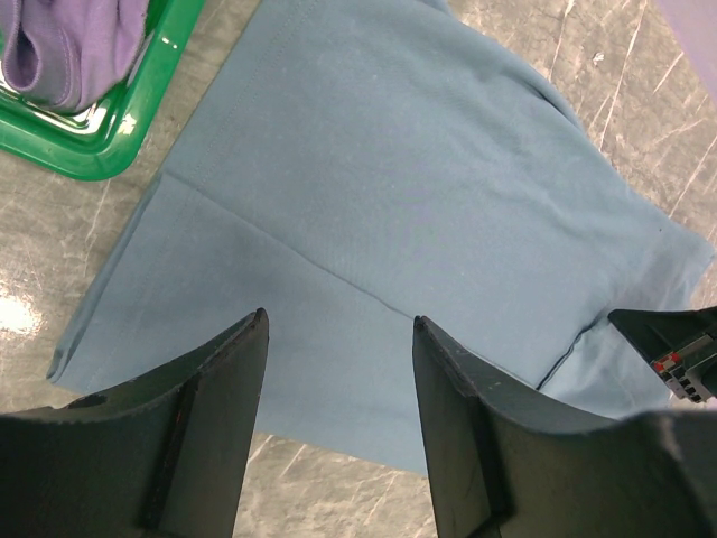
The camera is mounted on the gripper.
What is the depth value of the surface at (253, 356) (inches)? Answer in JSON. -> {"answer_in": 5.1}
What's the distance from my viewpoint to the surface at (43, 178) (inches)? Answer in JSON. -> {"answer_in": 8.3}
am i right that the surface at (416, 103) is further from camera than the surface at (225, 218)
Answer in JSON. -> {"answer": true}
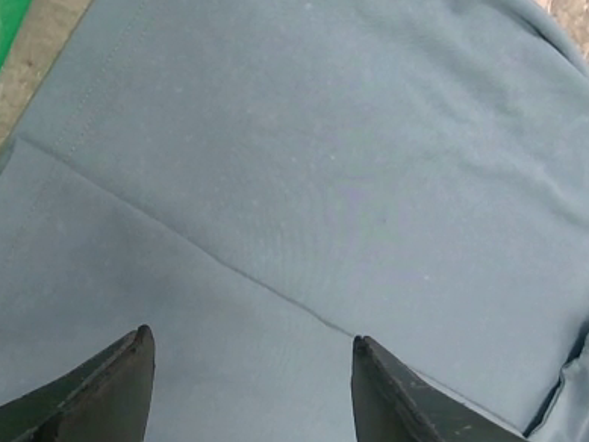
What is the depth value of the surface at (441, 236) (inches)? Answer in JSON. -> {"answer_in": 14.3}
What's the distance from my viewpoint to the surface at (162, 186) (inches)? Answer in JSON. -> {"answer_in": 10.5}
am i right that the surface at (527, 409) is further from camera than the surface at (168, 62)
Answer in JSON. -> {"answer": true}
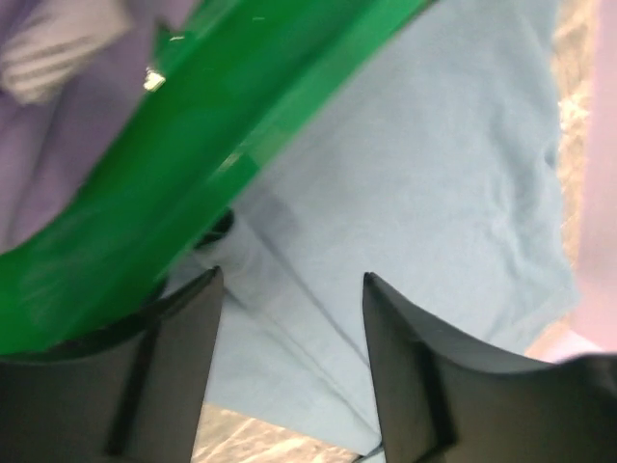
What is the depth value of the surface at (15, 158) (inches)? Answer in JSON. -> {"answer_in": 4.0}
What's the distance from my viewpoint to the surface at (313, 291) (inches)? Answer in JSON. -> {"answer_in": 9.4}
am i right that the surface at (294, 92) is further from camera than the surface at (361, 85)
Answer in JSON. -> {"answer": false}
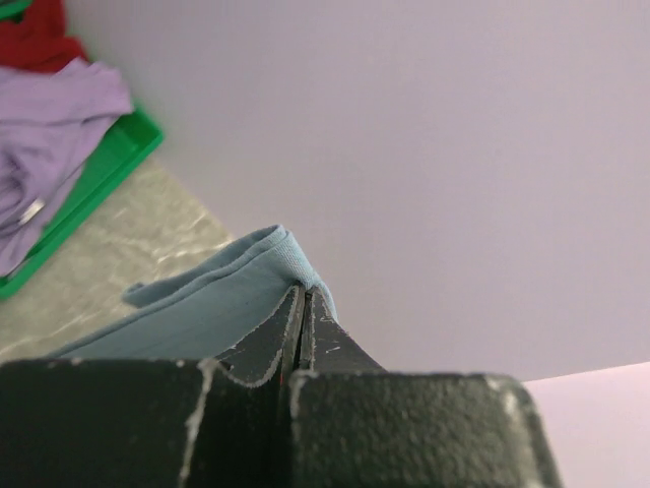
What is the depth value of the surface at (639, 172) (inches)? Answer in JSON. -> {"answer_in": 21.7}
What's the distance from my viewpoint to the surface at (161, 260) (inches)? Answer in JSON. -> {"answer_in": 25.4}
am i right that the surface at (581, 409) is further from camera than the surface at (370, 227)
Answer in JSON. -> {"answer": true}
